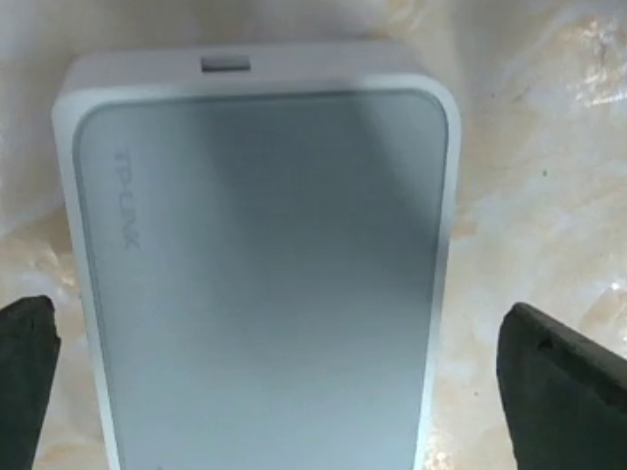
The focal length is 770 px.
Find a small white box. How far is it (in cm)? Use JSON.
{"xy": [258, 158], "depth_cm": 13.1}
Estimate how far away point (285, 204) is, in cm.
13.6
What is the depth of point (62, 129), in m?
0.13
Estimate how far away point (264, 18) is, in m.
0.14
